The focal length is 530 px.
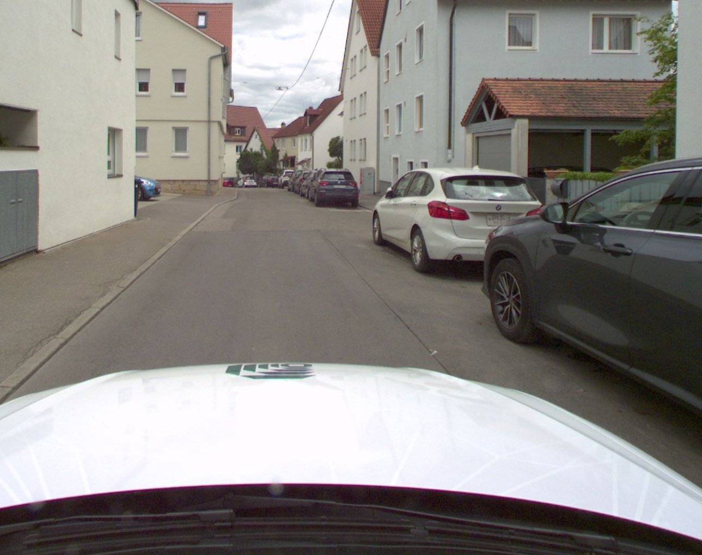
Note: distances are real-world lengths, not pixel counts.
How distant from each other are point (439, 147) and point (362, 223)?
19.8 ft

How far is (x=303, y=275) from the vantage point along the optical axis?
7587 millimetres

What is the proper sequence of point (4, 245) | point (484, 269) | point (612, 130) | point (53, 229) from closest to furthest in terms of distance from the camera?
point (484, 269), point (4, 245), point (53, 229), point (612, 130)

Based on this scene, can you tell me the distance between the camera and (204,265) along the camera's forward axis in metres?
8.09

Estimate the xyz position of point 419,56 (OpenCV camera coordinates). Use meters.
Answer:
(2.76, -8.78, 20.96)

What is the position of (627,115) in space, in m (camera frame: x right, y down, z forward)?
(6.87, -4.12, 14.18)

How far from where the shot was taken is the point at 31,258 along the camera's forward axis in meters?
7.56

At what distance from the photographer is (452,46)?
1840cm

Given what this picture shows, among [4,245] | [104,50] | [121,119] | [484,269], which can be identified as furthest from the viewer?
[121,119]

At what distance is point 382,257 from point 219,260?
2.77 metres

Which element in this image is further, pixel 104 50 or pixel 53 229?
pixel 104 50

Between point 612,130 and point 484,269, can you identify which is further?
point 612,130

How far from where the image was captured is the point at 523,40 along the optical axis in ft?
63.6

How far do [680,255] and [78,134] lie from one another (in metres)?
9.31

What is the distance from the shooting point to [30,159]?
23.9 feet

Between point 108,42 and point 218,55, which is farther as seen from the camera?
point 218,55

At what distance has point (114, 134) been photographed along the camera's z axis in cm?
1185

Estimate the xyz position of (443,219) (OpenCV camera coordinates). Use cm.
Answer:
(122, -82, 766)

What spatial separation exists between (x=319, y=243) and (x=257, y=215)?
6.17 meters

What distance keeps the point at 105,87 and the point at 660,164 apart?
410 inches

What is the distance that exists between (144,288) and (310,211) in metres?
12.1

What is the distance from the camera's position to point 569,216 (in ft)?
14.3

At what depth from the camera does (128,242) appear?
9696 millimetres
